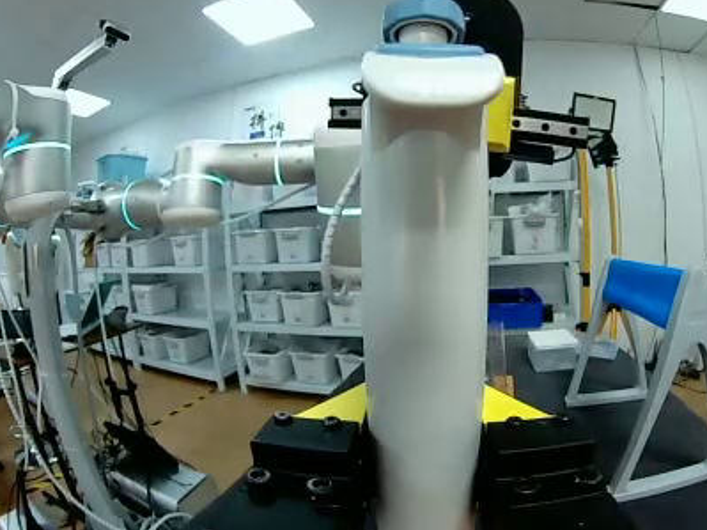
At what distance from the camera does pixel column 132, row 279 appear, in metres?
3.364
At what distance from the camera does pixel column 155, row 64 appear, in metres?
2.602
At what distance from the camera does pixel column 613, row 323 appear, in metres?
1.875
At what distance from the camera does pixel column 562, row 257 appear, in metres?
1.893
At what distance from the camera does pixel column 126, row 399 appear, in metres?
2.476
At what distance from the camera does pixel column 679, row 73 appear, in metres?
1.874
